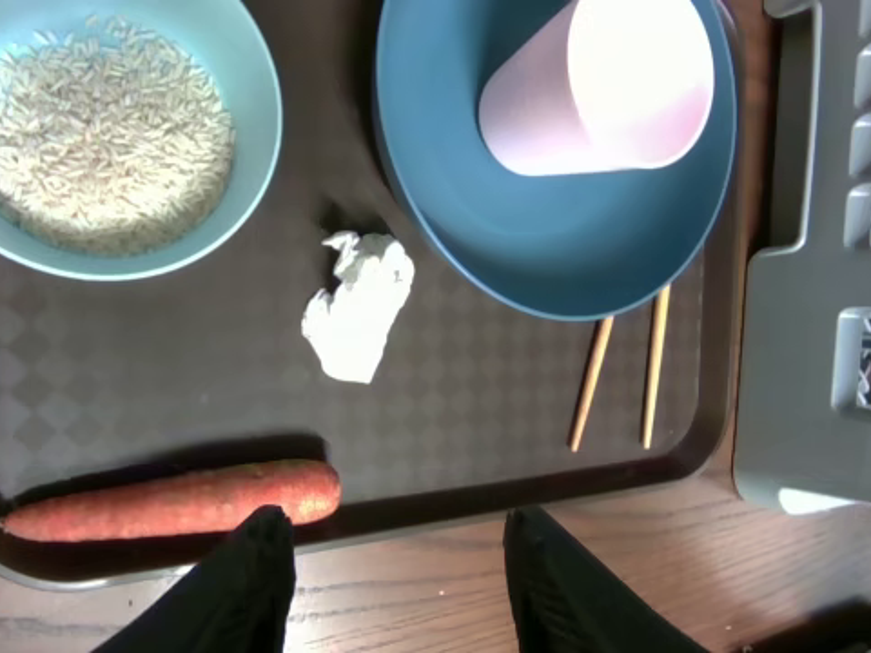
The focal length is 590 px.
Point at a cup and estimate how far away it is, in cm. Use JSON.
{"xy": [597, 98], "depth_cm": 22.3}
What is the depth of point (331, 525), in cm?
27.8
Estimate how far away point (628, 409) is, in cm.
35.3
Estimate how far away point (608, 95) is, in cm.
22.5
